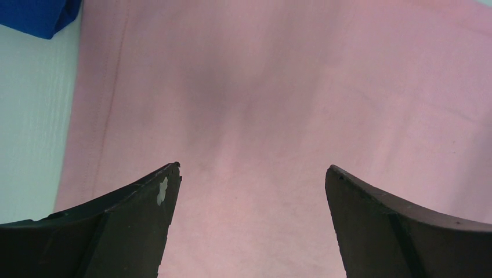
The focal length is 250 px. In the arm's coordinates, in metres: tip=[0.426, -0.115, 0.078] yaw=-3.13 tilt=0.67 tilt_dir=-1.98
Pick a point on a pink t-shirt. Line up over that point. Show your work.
Pink t-shirt: pixel (278, 104)
Spot straight below the gripper: (228, 144)
Offset right in the picture ~ 0.041 m
Offset up in the picture ~ 0.031 m
Picture right, in the arm's axes = (cos(yaw), sin(yaw)) = (cos(-3.13), sin(-3.13)) = (-1.000, -0.012)
Picture up, in the arm's axes = (-sin(yaw), cos(yaw)) = (0.012, -1.000)
Move = offset right * picture right + offset up * picture up = 0.041 * (-1.000, -0.012) + 0.031 * (0.012, -1.000) = (-0.041, -0.031) m
Target = tip + move = (0.426, -0.115) + (-0.041, -0.031) = (0.385, -0.146) m
Length of the move = sqrt((-0.041)**2 + (-0.031)**2) = 0.051 m
Lined up to begin with (within 0.02 m)? 0.051 >= 0.02, so no
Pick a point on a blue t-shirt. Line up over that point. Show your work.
Blue t-shirt: pixel (38, 14)
Spot straight below the gripper: (228, 144)
Offset right in the picture ~ -0.103 m
Offset up in the picture ~ 0.085 m
Picture right, in the arm's axes = (cos(yaw), sin(yaw)) = (cos(-3.13), sin(-3.13)) = (-1.000, -0.012)
Picture up, in the arm's axes = (-sin(yaw), cos(yaw)) = (0.012, -1.000)
Move = offset right * picture right + offset up * picture up = -0.103 * (-1.000, -0.012) + 0.085 * (0.012, -1.000) = (0.104, -0.084) m
Target = tip + move = (0.426, -0.115) + (0.104, -0.084) = (0.530, -0.199) m
Length of the move = sqrt(0.104**2 + (-0.084)**2) = 0.134 m
Lined up to begin with (within 0.02 m)? 0.134 >= 0.02, so no
